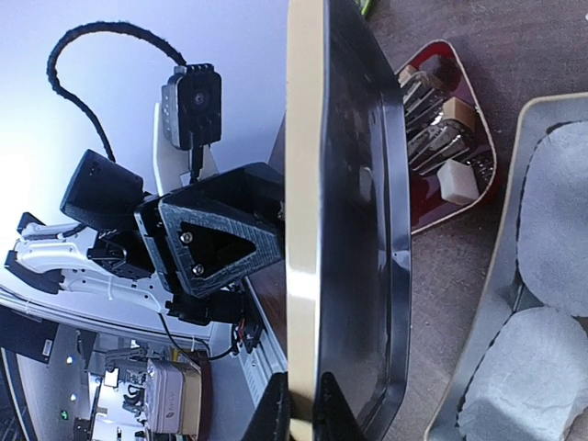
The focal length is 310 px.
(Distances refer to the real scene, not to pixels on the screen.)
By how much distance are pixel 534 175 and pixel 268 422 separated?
0.19 metres

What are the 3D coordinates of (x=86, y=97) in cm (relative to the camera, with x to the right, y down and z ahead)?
(-46.5, -26.5, 54.0)

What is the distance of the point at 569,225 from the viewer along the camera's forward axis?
0.12 m

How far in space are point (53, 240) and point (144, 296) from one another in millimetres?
189

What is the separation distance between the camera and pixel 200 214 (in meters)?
0.16

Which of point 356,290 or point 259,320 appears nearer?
point 356,290

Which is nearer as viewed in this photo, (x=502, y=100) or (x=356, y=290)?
(x=356, y=290)

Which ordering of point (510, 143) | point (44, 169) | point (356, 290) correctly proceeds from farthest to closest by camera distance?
point (44, 169) → point (510, 143) → point (356, 290)

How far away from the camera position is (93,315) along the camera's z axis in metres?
0.67

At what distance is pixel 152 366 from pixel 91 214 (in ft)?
2.21

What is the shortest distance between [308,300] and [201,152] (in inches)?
6.59

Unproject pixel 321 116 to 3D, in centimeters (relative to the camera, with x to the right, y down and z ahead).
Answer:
(0.5, -2.3, 6.6)

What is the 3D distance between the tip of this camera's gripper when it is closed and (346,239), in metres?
0.05

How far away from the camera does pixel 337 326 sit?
0.310 feet

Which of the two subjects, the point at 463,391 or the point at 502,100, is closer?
the point at 463,391

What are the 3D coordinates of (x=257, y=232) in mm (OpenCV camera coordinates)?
(-20, 7, 151)

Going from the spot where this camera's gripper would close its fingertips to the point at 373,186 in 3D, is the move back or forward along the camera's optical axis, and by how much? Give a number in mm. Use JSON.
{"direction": "forward", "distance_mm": 45}

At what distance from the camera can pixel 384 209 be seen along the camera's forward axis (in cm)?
15.4

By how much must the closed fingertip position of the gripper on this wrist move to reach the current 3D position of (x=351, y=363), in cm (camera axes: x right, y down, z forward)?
(1.8, 0.0, 1.6)

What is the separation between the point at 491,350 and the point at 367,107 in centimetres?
15.2

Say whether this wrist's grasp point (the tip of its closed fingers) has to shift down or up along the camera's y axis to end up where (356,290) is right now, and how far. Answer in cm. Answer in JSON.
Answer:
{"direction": "up", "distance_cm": 2.7}

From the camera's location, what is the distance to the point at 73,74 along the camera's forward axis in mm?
515

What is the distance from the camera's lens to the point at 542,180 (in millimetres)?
144

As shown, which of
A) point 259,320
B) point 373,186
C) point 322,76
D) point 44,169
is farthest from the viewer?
point 44,169

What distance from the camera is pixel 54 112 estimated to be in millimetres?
518

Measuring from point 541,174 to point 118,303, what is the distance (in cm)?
84.7

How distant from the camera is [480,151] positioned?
0.20 metres
